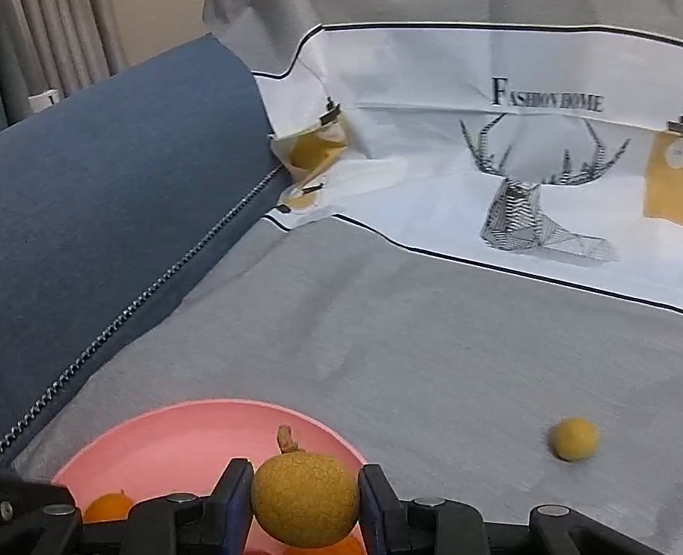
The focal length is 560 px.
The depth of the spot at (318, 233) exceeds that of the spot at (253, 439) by 18.6 cm.
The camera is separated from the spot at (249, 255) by 48.4 cm.
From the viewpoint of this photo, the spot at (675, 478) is 27.0 cm away.
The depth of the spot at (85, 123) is 40.4 cm.
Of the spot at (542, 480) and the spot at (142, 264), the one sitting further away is the spot at (142, 264).
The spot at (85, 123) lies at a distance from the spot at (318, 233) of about 22.0 cm.
